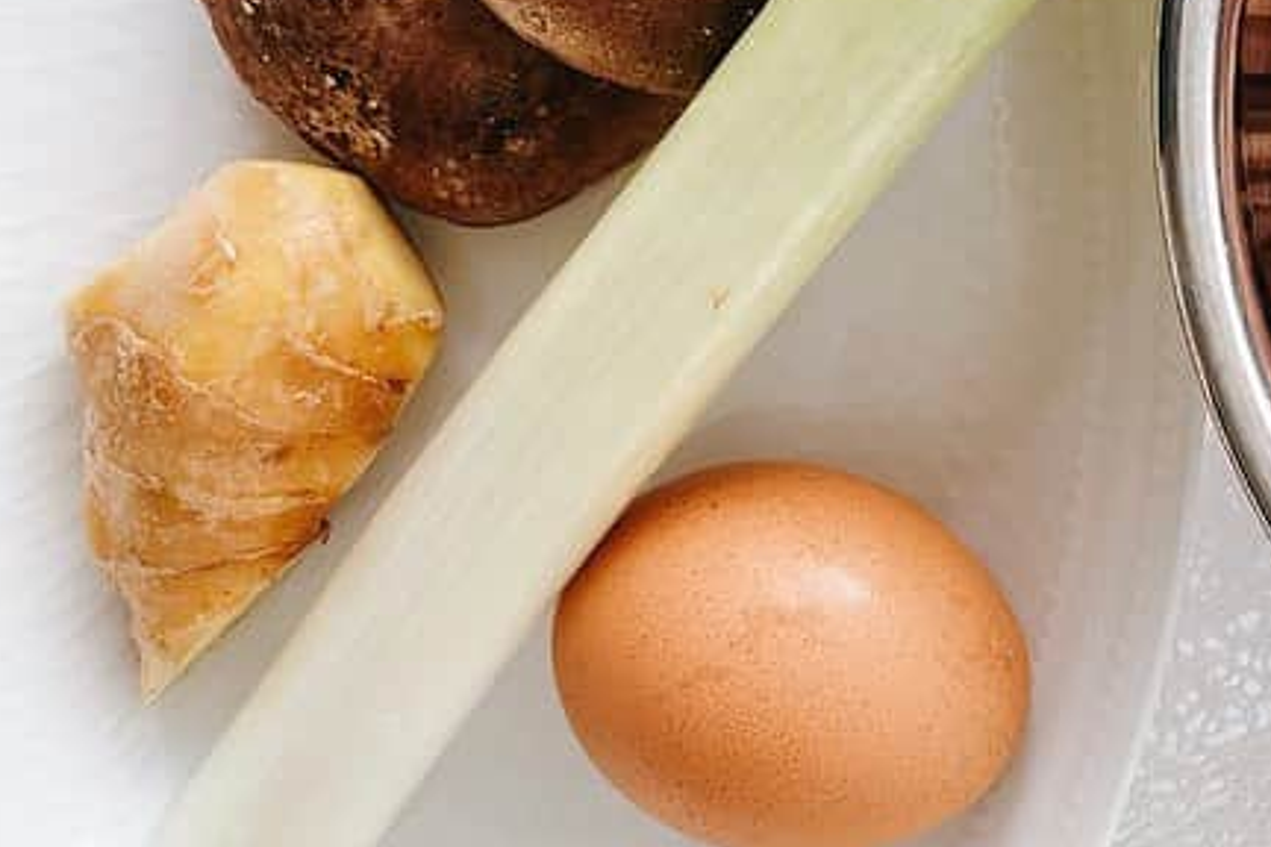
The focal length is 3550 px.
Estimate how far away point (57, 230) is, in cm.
43.9
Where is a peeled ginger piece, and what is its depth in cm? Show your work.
Position in the image: (239, 392)
Endpoints: (145, 698), (328, 169)
Span in the image = √((328 - 145)² + (698 - 169)²) = 560 px
Physical span ≈ 6.7 cm
Depth = focal length × physical span / span in the image = 3550 × 6.7 / 560 = 42.5 cm
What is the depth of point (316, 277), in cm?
42.4
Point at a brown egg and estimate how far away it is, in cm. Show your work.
Position in the image: (789, 663)
Endpoints: (560, 616), (1025, 710)
Span in the image = √((1025 - 560)² + (710 - 616)²) = 474 px
Physical span ≈ 5.6 cm
Depth = focal length × physical span / span in the image = 3550 × 5.6 / 474 = 41.9 cm
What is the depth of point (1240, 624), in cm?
45.8
